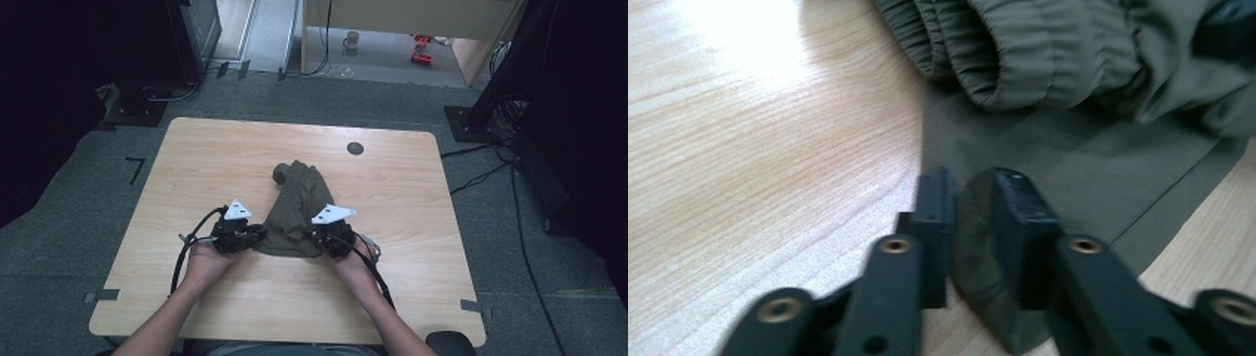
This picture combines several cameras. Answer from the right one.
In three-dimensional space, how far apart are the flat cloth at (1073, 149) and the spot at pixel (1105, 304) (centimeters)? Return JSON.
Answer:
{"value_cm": 7.9}
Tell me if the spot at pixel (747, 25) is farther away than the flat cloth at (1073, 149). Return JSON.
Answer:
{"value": true}
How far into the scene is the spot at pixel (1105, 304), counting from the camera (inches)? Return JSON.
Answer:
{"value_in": 2.1}
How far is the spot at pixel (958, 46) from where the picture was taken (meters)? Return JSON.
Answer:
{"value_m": 0.103}
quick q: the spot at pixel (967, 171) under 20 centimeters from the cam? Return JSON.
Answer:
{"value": true}
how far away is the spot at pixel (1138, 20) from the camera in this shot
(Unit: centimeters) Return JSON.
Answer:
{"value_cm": 9.4}
